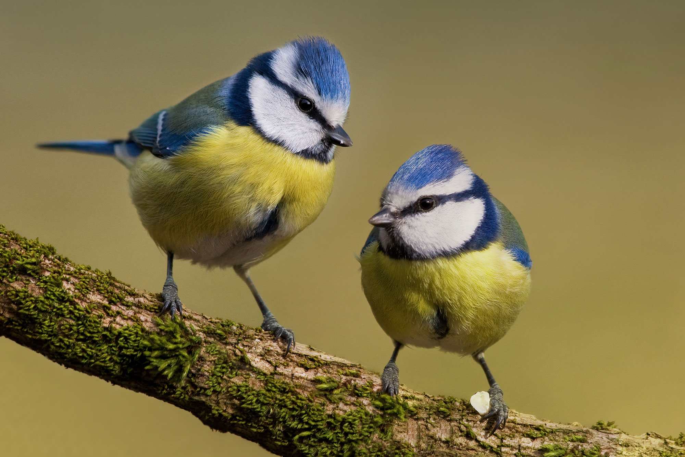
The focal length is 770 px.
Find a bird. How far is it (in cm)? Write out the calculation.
Position in the image: (237, 163)
Opposite edges: (161, 248), (341, 56)
Span in the image = sqrt((341 - 161)^2 + (248 - 56)^2) = 263 px
True span: about 7.0 cm
Depth = focal length * true span / span in the image = 770 * 7.0 / 263 = 20.5 cm
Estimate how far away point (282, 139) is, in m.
0.203
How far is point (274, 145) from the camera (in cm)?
20.2
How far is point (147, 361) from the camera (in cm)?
17.0
